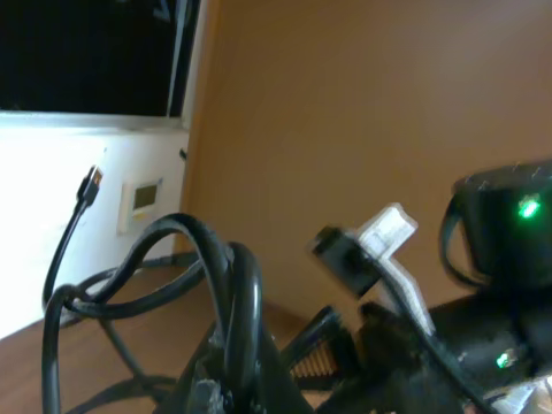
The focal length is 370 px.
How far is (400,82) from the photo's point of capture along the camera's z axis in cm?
79.4

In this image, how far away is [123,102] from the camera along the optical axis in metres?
0.803

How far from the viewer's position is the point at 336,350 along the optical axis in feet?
0.944

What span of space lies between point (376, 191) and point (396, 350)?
26.95 inches

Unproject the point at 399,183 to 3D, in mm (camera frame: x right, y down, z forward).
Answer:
(266, -51, 835)

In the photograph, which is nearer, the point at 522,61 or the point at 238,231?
the point at 522,61

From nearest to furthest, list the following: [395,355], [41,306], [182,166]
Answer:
[395,355] → [41,306] → [182,166]

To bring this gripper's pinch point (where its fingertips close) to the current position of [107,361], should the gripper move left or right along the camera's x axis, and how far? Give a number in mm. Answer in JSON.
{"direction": "left", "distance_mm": 294}

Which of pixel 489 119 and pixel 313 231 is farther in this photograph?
pixel 313 231

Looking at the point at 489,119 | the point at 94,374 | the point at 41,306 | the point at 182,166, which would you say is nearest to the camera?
the point at 94,374

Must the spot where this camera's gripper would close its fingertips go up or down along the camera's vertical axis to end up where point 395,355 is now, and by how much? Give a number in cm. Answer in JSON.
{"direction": "down", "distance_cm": 4.3}

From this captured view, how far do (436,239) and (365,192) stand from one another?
7.04 inches

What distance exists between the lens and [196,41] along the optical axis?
943 mm

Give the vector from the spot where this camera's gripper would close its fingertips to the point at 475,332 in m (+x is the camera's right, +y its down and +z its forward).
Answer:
(0.123, 0.039, 0.129)

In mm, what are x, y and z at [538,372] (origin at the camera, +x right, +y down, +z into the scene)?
(150, 95, 225)

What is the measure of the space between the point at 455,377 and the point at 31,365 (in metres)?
0.663

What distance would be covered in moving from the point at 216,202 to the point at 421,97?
0.553m

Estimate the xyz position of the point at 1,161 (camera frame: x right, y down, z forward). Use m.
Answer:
(-0.420, -0.070, 0.534)

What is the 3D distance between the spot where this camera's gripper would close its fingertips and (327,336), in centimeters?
21.0

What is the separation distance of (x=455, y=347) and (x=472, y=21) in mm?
711

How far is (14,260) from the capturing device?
1.978ft

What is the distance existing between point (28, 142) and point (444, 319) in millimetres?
623

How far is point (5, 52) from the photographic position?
1.784 feet

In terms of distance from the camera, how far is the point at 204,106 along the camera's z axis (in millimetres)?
976

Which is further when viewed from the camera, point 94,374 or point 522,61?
point 522,61

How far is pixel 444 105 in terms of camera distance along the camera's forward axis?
2.531 ft

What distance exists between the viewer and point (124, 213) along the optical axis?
0.821m
